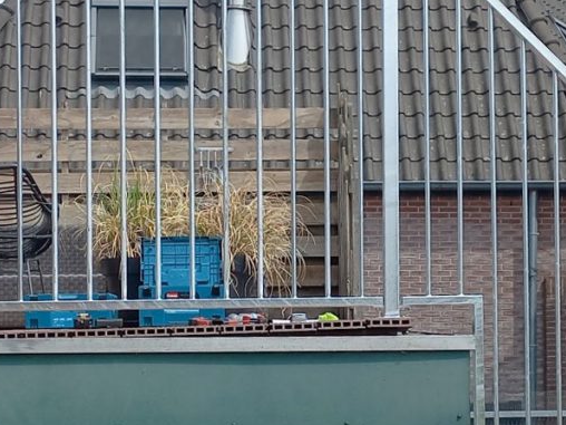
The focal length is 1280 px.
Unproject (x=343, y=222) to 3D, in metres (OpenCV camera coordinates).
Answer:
(0.33, 0.05, 6.84)

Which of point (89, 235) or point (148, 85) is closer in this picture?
point (89, 235)

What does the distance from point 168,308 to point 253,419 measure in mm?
451

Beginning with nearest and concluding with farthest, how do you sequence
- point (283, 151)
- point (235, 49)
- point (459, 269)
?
point (459, 269), point (283, 151), point (235, 49)

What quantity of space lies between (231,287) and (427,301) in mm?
1680

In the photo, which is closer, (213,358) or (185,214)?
(213,358)

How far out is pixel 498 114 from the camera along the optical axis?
557 inches

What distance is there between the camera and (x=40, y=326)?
476cm

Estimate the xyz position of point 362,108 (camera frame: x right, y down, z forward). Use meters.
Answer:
(0.26, -0.34, 4.19)

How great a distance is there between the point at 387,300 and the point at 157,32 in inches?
44.8

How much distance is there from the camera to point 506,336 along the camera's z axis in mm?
14189

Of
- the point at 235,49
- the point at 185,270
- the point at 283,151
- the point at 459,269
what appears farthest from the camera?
the point at 235,49

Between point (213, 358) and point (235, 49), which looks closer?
point (213, 358)

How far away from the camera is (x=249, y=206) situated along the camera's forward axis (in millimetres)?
5754

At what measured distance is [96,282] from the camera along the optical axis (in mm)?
11064

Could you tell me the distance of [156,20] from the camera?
4205 millimetres

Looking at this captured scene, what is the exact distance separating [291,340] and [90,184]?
84 centimetres

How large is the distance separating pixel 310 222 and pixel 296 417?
6427mm

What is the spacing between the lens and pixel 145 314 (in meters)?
4.93

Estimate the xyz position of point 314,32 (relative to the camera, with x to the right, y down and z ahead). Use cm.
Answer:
(36, -202, 1446)

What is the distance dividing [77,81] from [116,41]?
1.19 m

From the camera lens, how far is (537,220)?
14883mm

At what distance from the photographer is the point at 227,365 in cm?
407
